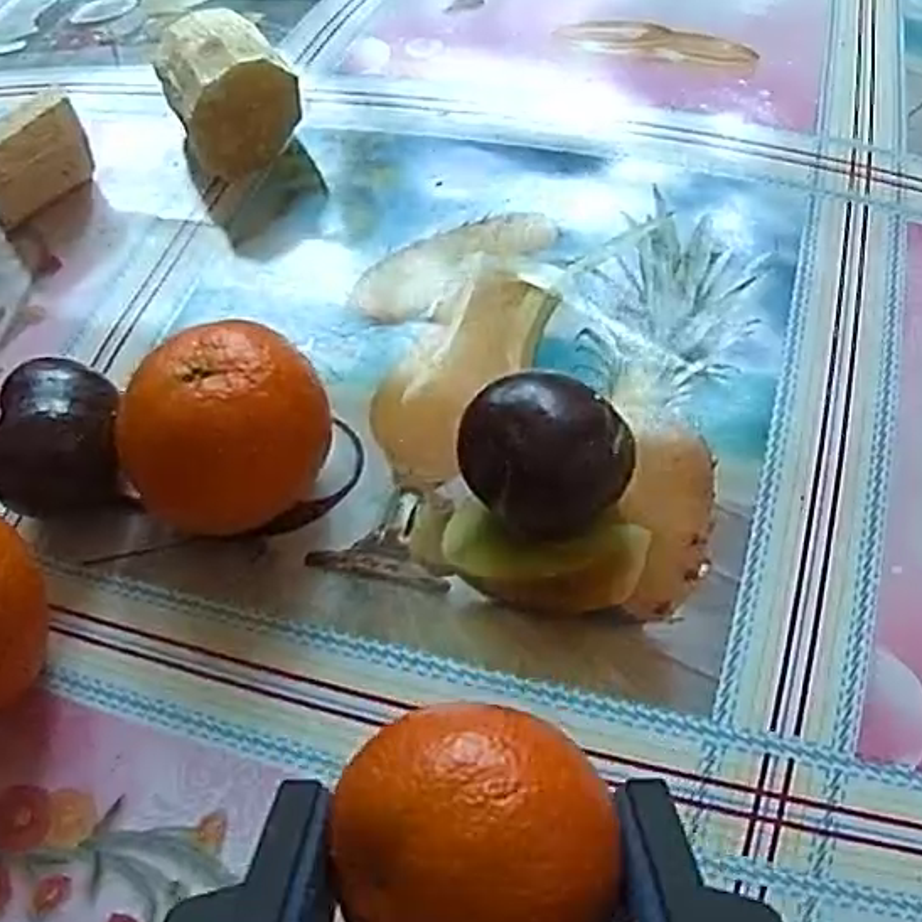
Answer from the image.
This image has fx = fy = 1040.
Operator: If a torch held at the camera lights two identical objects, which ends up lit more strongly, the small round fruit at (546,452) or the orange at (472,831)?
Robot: The orange
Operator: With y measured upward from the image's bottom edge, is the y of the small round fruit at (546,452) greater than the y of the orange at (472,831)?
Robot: Yes
